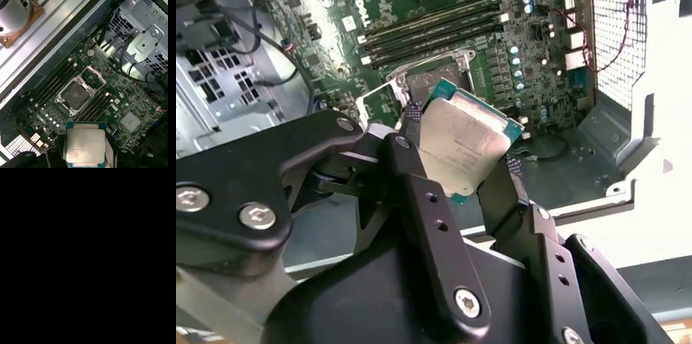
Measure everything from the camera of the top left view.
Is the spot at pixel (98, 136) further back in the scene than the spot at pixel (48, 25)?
No.

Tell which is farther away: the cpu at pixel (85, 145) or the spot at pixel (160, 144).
The spot at pixel (160, 144).

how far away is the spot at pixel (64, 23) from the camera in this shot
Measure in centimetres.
40.3 cm.

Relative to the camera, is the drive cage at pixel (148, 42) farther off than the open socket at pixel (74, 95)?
No.

